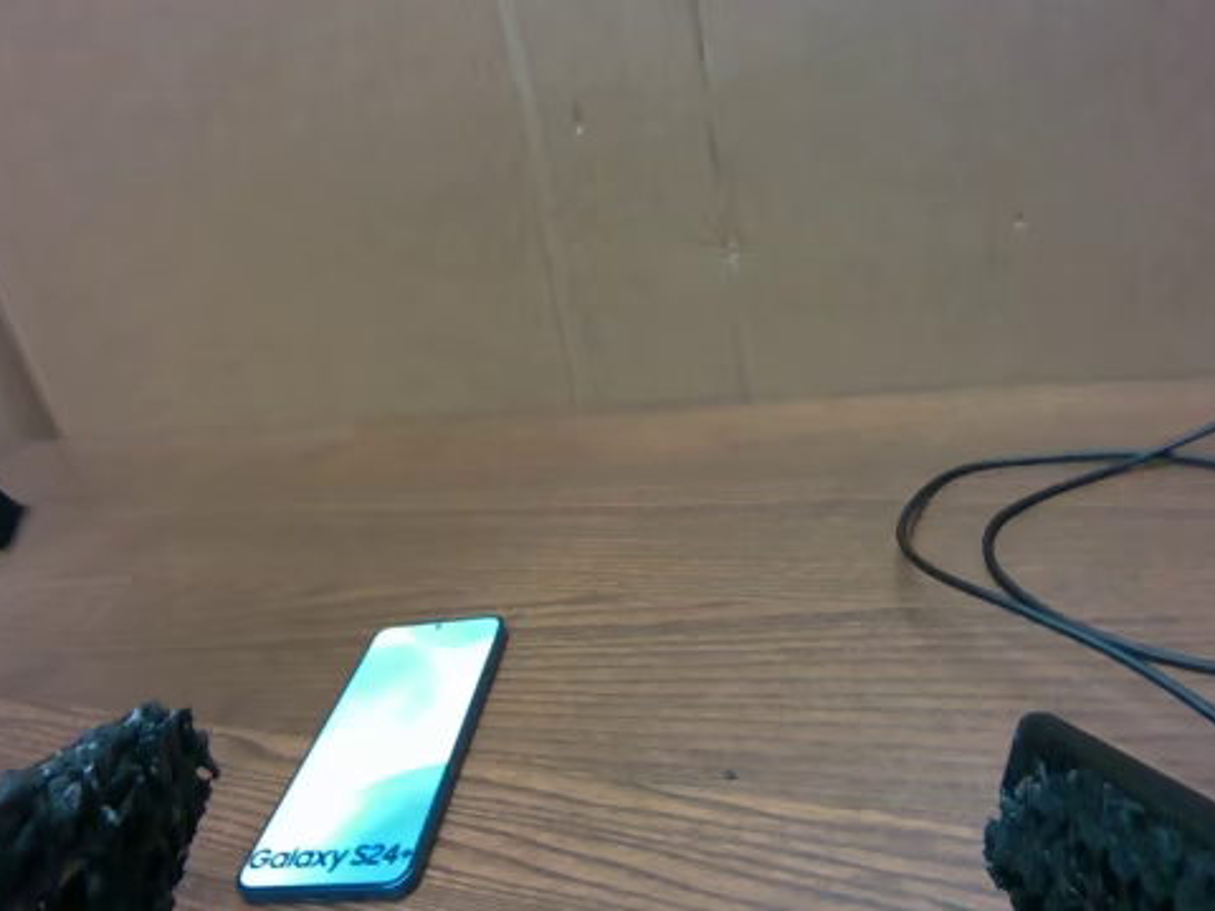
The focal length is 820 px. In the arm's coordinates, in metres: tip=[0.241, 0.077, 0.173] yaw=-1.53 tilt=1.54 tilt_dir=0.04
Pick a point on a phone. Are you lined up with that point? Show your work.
Phone: at (350, 833)
Going straight down, the gripper lands: below the picture
Gap right in the picture: about -0.144 m
Gap up in the picture: about 0.155 m
Picture right, in the arm's axes = (cos(yaw), sin(yaw)) = (cos(-1.53), sin(-1.53)) = (0.041, -0.999)
Picture up, in the arm's axes = (-sin(yaw), cos(yaw)) = (0.999, 0.041)
Move = gap right * picture right + gap up * picture up = -0.144 * (0.041, -0.999) + 0.155 * (0.999, 0.041) = (0.149, 0.150) m
Target = tip + move = (0.241, 0.077) + (0.149, 0.150) = (0.390, 0.227) m
Length of the move = sqrt(0.149^2 + 0.150^2) = 0.211 m
Lined up (within 0.02 m)? 0.211 >= 0.02, so no
